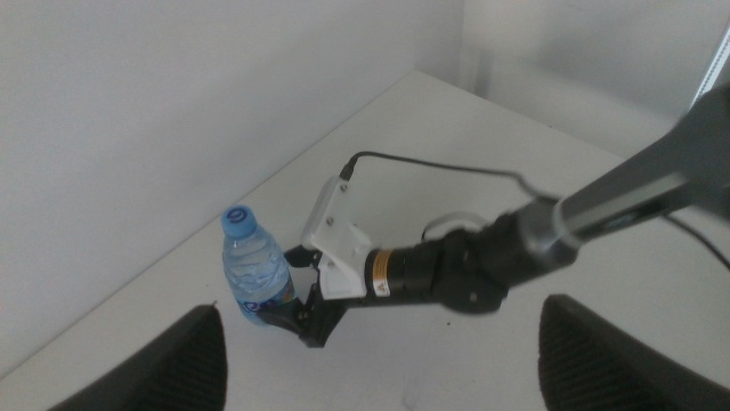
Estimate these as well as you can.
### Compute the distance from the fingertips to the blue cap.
15 inches

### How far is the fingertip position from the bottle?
17 inches

